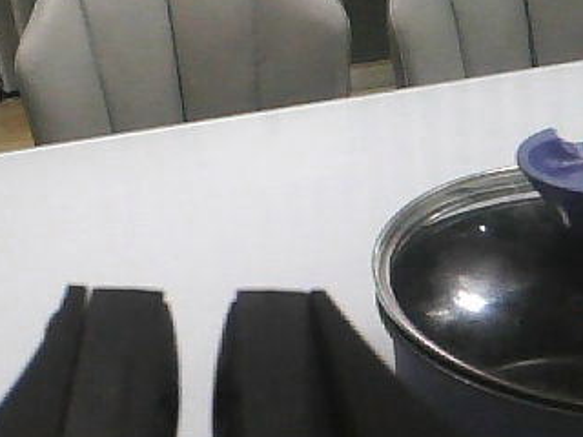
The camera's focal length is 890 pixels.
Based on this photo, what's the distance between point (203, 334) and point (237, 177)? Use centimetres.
24 centimeters
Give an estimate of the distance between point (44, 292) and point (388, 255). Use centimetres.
29 centimeters
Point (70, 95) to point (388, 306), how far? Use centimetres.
94 centimeters
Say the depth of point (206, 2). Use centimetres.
129 centimeters
